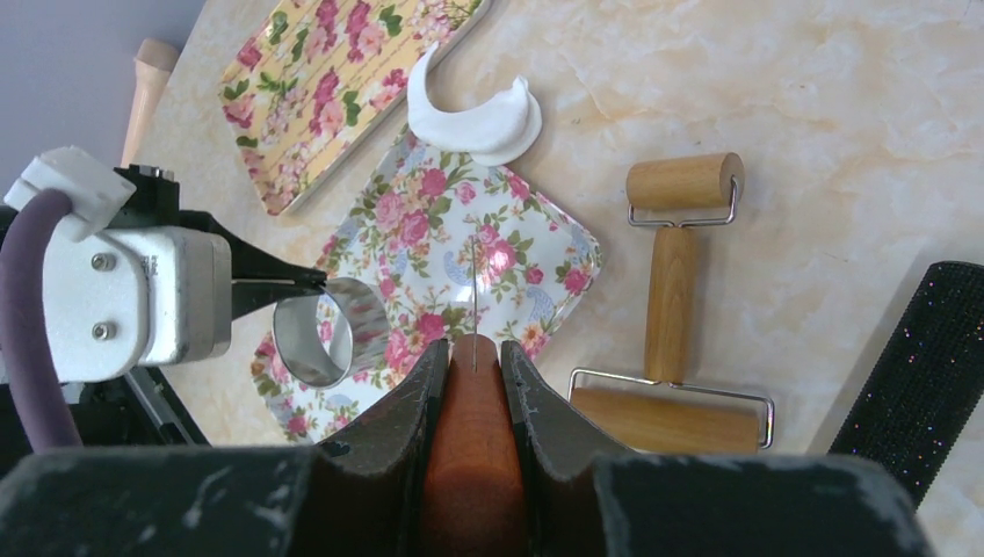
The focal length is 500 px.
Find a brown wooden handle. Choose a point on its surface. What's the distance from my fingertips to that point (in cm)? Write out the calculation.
Where the fingertips would meet: pixel (479, 351), depth ≈ 14.9 cm
Brown wooden handle: pixel (674, 248), depth ≈ 29.0 cm
Ahead = object depth - fingertip depth = 29.0 - 14.9 = 14.1 cm
Right of the fingertips ≈ 10.9 cm
Down from the fingertips ≈ -4.0 cm
Straight-line distance = sqrt(ahead^2 + right^2 + down^2) = sqrt(14.1^2 + 10.9^2 + (-4.0)^2) = 18.3 cm
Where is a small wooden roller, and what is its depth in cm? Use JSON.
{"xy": [660, 426], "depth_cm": 28.5}
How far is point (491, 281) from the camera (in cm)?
37.5
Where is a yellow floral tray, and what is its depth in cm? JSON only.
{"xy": [319, 70], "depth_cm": 49.6}
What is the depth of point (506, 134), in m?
0.355
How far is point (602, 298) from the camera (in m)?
0.336
